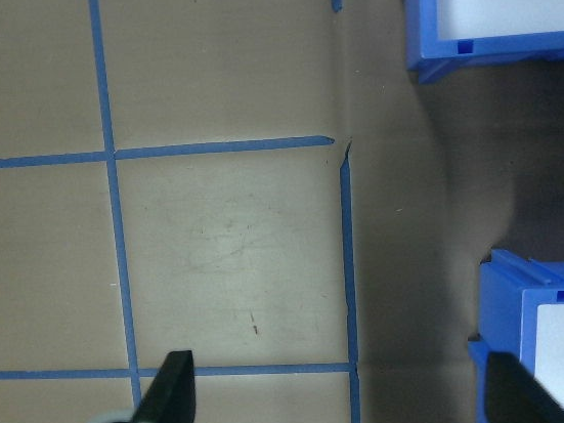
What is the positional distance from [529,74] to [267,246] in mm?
308

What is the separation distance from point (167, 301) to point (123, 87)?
231 millimetres

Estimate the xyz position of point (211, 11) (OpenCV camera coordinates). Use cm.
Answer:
(-7.0, -19.9, 47.3)

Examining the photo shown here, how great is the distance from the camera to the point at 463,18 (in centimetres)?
42.9

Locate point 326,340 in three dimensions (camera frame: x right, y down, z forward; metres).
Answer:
(0.047, 0.138, 0.506)

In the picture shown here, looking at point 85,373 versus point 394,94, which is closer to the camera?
point 394,94

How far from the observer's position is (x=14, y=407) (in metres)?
0.557

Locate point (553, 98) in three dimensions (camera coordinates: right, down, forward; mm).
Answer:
(261, -108, 449)

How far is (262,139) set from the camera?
1.589 ft

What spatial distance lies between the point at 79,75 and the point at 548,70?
0.467 m

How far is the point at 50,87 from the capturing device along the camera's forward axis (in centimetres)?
50.1

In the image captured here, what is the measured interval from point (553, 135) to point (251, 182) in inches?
11.84

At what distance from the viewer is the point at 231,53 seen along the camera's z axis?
476 mm

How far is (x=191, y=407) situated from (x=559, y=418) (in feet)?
0.315

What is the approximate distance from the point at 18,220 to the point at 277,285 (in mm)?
293

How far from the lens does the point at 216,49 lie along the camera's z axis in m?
0.477

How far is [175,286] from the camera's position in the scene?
515mm

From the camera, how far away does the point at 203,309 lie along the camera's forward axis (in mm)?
516

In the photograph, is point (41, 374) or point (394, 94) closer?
point (394, 94)

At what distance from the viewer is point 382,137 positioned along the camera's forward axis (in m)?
0.471

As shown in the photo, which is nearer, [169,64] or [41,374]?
[169,64]
